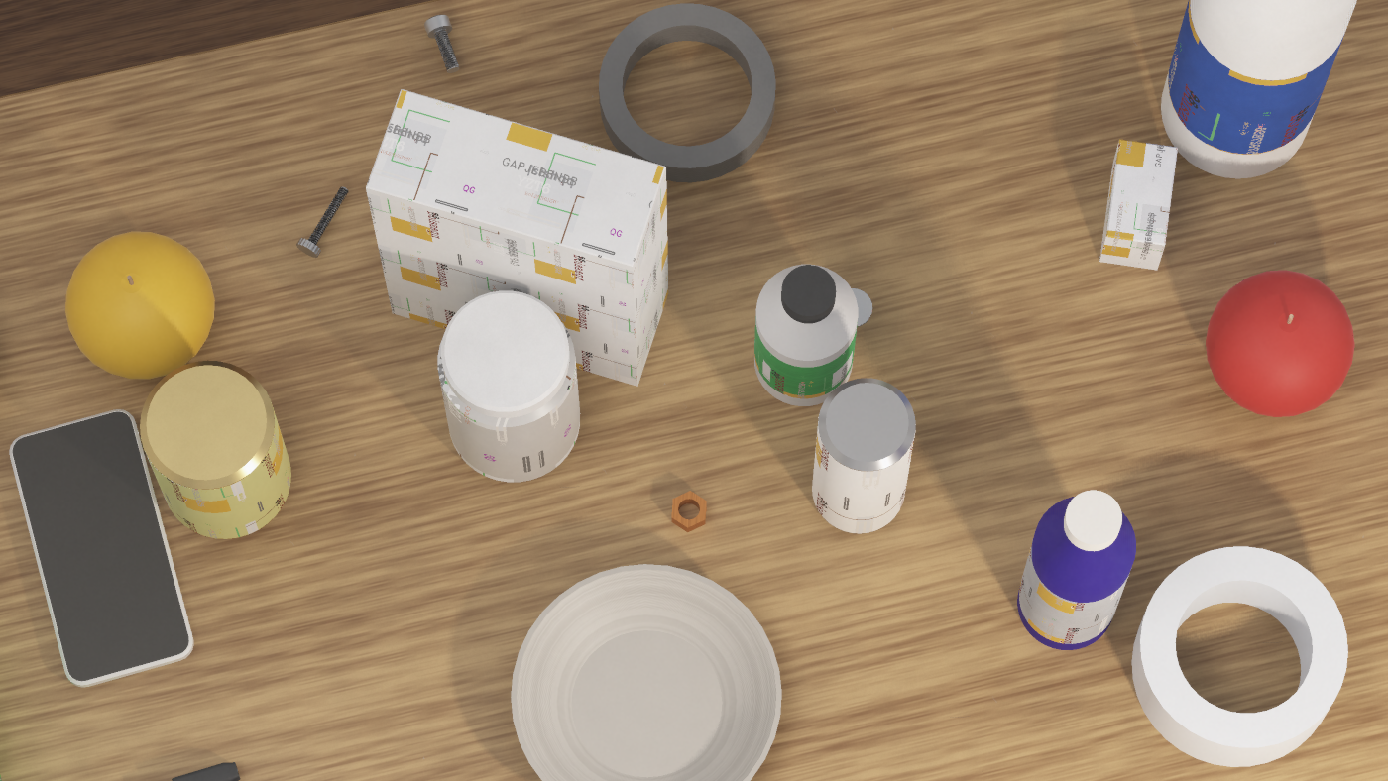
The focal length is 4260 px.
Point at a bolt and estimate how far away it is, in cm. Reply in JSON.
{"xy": [322, 225], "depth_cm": 247.9}
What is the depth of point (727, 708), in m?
2.396
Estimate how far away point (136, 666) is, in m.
2.401
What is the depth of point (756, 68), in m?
2.493
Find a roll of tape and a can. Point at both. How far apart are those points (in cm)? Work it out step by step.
Roll of tape: at (1265, 592), depth: about 238.7 cm
Can: at (216, 449), depth: about 233.3 cm
Gap in the image plane: about 58.7 cm
Depth gap = 238.7 - 233.3 = 5.4 cm
Straight-line distance = sqrt(gap in the image plane^2 + depth gap^2) = sqrt(58.7^2 + 5.4^2) = 58.9 cm
